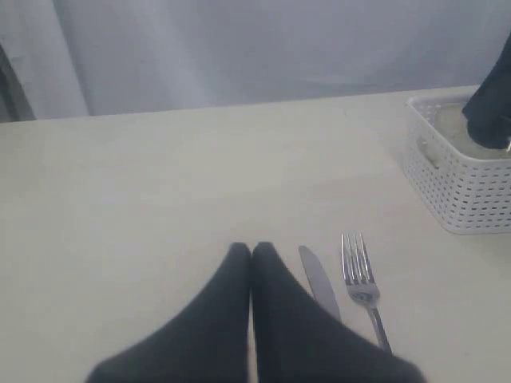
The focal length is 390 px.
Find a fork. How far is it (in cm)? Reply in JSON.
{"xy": [358, 271], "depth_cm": 35.8}
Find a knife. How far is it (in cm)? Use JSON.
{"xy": [319, 283], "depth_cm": 34.7}
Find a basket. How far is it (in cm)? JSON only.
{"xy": [459, 192], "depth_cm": 37.0}
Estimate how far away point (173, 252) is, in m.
0.39
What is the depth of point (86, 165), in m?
0.53
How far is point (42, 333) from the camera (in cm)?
31.6
